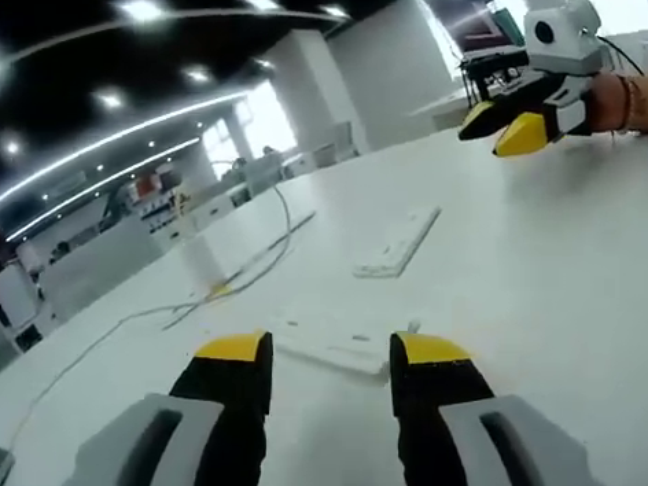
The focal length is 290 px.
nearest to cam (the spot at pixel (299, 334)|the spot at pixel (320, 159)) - The spot at pixel (299, 334)
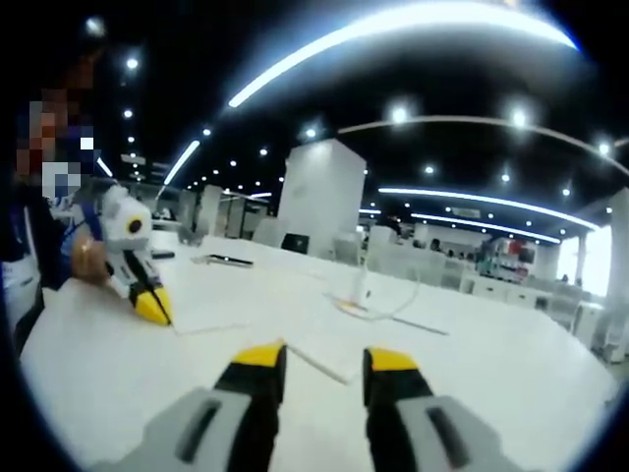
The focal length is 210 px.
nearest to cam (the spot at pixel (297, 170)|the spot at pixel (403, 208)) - The spot at pixel (297, 170)
